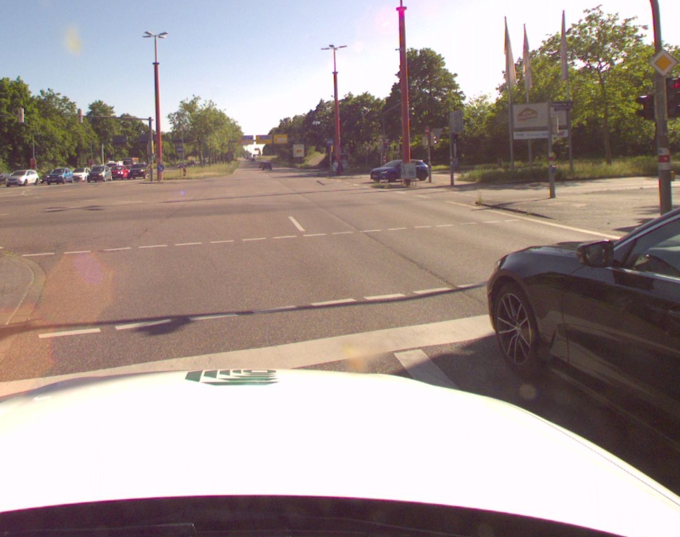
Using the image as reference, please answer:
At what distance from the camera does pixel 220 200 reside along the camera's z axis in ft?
70.3

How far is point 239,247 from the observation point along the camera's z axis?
1024cm

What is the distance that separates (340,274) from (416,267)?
4.07 feet

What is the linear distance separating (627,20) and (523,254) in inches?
1586

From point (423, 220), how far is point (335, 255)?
5.82 m

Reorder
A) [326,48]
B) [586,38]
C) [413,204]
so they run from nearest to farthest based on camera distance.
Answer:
[413,204]
[586,38]
[326,48]

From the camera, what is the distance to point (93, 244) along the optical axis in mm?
10316

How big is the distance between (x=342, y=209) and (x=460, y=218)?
390 cm

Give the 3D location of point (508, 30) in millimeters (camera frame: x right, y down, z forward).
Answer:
(10358, -14657, 35453)

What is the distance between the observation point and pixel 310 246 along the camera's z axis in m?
10.4

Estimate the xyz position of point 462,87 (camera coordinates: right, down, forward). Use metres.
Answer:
(14.06, -21.14, 67.11)

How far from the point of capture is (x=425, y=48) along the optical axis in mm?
66310

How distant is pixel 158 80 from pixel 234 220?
35226 mm

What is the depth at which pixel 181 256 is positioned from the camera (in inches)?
358

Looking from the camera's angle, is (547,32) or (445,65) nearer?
(547,32)

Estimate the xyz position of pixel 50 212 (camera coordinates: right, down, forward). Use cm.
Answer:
(-942, -163, 1670)

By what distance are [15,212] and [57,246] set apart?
28.6ft

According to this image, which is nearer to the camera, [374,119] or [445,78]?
[445,78]

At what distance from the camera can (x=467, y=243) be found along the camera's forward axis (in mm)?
11050

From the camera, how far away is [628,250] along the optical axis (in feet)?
11.4

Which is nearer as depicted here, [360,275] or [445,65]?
[360,275]

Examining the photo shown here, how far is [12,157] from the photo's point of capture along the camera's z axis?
7005cm

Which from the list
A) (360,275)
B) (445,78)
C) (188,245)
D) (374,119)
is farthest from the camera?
(374,119)
